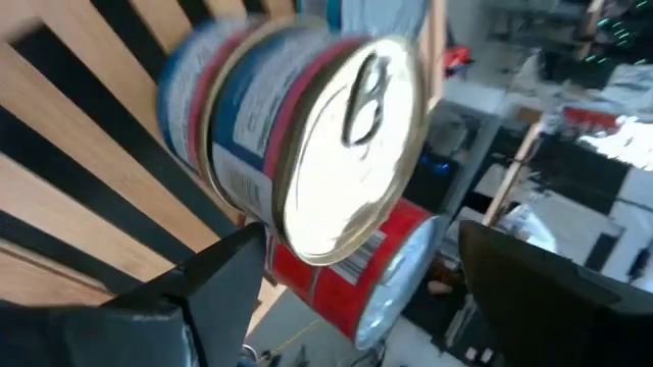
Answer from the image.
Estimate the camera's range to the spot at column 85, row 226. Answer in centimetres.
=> 13.9 cm, roughly.
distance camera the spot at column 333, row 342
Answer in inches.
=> 125.3 in.
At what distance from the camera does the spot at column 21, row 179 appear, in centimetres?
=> That's 11.6 cm.
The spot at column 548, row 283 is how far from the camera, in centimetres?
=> 6.7 cm from the camera.
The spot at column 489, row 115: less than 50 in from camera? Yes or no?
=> no
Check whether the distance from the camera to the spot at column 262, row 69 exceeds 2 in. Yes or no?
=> yes
